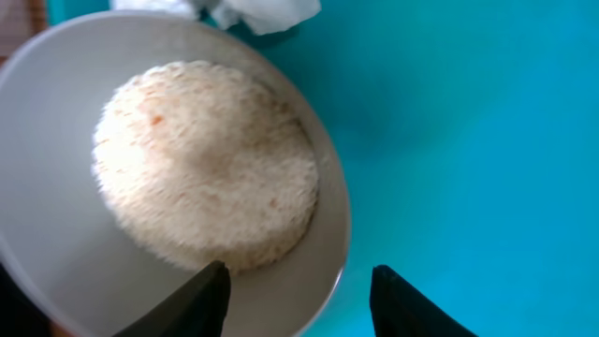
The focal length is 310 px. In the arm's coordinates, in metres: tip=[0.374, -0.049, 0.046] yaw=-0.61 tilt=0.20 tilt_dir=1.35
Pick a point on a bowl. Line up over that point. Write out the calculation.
Bowl: at (47, 82)
Spot straight below the gripper: (307, 211)
Error right in the image ≈ -0.087 m
Error up in the image ≈ 0.058 m
Image right, in the arm's axes = (cos(yaw), sin(yaw)) = (cos(-0.61), sin(-0.61)) = (0.820, -0.573)
Image up, in the arm's axes = (-sin(yaw), cos(yaw)) = (0.573, 0.820)
Move = error right × image right + error up × image up = -0.087 × (0.820, -0.573) + 0.058 × (0.573, 0.820) = (-0.038, 0.097) m
New position = tip + move = (0.374, -0.049) + (-0.038, 0.097) = (0.336, 0.048) m
Distance to move = √((-0.038)² + 0.097²) = 0.104 m
Already lined up (within 0.02 m)? 0.104 ≥ 0.02, so no
